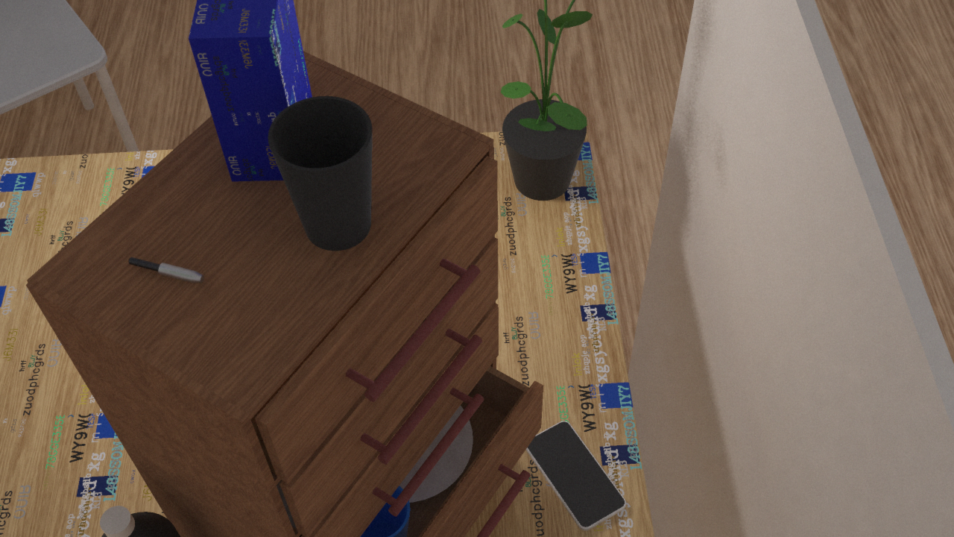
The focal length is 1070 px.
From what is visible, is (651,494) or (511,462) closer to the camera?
(511,462)

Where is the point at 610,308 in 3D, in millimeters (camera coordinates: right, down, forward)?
(198, 59, 1575)

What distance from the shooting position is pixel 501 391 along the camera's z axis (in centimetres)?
128.5

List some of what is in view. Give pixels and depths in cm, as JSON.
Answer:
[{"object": "phone", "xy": [575, 476], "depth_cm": 140.4}, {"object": "plug", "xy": [169, 270], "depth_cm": 88.7}]

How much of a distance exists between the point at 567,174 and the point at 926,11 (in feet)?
7.073

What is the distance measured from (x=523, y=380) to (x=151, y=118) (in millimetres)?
1962

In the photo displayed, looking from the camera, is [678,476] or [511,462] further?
[678,476]

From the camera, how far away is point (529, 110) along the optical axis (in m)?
1.663

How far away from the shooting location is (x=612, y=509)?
1375mm

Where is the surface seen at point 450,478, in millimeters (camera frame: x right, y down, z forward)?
(-31, 248, 1263)

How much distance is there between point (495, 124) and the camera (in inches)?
119.58

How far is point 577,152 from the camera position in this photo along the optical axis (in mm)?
1627

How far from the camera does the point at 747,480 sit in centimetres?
146.0

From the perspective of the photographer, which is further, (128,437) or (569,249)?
(569,249)

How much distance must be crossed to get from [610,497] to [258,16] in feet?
2.672

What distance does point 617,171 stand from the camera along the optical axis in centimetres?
292.2

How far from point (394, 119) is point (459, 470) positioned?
0.468m

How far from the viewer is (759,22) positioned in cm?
128.8
